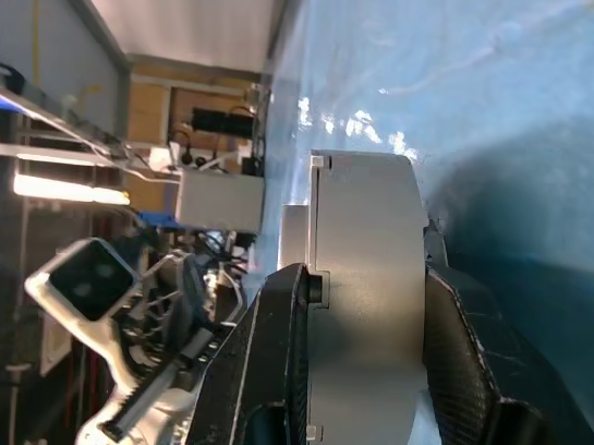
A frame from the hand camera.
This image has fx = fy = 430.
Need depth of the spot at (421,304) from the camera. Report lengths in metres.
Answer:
About 0.086 m from the camera.
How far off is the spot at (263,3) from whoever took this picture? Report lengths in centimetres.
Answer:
Estimated at 91.9 cm.
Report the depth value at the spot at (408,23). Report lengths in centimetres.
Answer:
Depth: 20.9 cm.
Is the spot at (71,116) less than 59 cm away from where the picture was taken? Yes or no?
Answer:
no
